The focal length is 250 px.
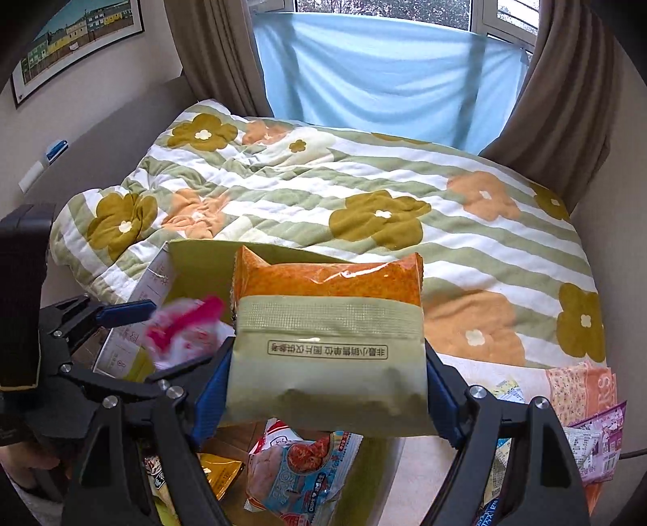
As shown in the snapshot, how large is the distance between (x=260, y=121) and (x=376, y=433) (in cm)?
127.1

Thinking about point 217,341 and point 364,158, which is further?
point 364,158

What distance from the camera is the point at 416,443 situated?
0.214 metres

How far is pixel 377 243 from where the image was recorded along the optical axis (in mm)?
600

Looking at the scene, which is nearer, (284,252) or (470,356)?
(284,252)

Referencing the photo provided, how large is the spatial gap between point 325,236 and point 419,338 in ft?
1.813

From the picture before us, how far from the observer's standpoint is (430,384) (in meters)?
0.083

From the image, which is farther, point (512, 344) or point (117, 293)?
point (117, 293)

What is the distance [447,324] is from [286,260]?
41.8 cm

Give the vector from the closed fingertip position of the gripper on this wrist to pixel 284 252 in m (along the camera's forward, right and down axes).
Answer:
(0.079, -0.035, -0.057)

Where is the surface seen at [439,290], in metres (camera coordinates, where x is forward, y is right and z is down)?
(0.504, 0.254, 0.031)

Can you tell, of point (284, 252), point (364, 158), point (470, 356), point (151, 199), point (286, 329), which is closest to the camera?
point (286, 329)

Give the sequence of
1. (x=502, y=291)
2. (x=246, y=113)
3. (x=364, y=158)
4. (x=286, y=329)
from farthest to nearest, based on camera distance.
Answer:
(x=246, y=113), (x=364, y=158), (x=502, y=291), (x=286, y=329)

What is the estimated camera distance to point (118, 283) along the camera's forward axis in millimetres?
555

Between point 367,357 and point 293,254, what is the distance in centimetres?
13.7

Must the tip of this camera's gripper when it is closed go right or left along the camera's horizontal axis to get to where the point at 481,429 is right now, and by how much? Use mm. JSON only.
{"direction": "right", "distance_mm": 44}

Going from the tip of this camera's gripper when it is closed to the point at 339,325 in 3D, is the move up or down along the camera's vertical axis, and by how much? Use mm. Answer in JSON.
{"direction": "up", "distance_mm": 19}

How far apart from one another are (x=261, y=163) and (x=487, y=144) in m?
1.143

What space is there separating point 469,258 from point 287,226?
486 millimetres

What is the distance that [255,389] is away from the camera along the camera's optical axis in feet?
0.271

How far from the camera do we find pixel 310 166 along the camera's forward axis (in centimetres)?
81.0

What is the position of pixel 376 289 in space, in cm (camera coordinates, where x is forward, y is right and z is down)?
(9.7, 2.1, 0.5)

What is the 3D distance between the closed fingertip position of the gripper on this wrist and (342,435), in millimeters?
89

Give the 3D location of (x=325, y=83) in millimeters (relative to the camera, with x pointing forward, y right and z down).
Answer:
(1008, 8, -1006)

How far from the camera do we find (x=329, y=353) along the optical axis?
0.085 m

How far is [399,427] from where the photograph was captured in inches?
3.28

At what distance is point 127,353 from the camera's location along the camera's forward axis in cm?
18.4
